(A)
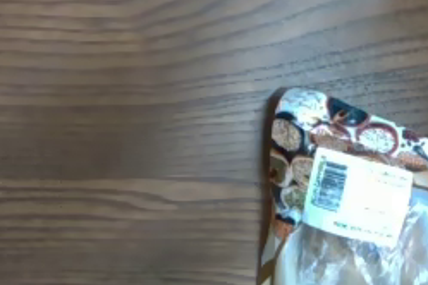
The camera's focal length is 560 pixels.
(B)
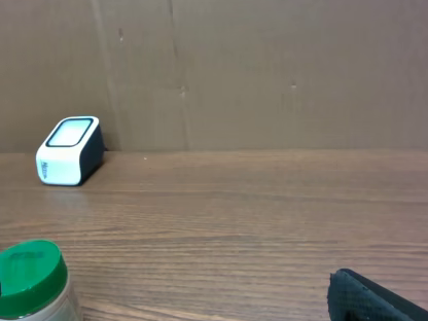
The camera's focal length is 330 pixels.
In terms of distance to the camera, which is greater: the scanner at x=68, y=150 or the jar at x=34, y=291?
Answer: the scanner
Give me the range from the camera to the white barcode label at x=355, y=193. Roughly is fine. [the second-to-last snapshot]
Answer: 27 cm
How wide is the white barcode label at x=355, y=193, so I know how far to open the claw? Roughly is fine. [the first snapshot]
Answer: 5 cm
